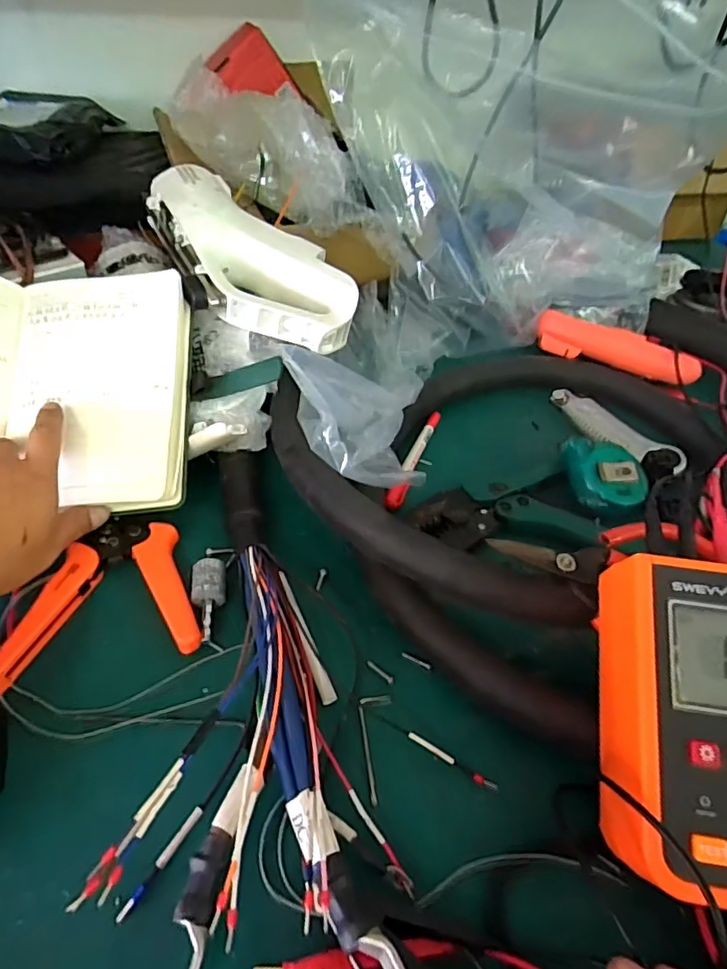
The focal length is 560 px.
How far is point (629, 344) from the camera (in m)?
0.58
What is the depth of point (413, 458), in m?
0.52
